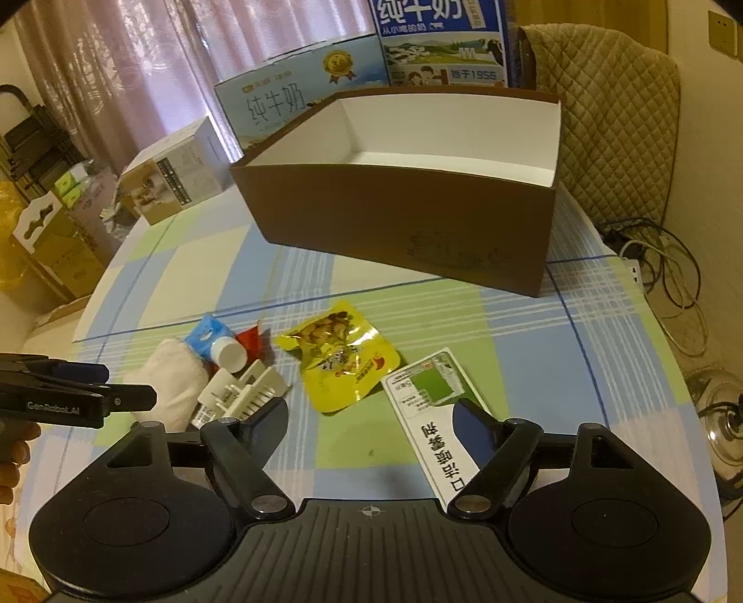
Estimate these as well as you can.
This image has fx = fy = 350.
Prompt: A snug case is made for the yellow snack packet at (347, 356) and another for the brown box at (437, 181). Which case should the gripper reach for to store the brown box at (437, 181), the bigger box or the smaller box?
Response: the bigger box

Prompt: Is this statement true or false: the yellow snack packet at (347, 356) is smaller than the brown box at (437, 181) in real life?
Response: true

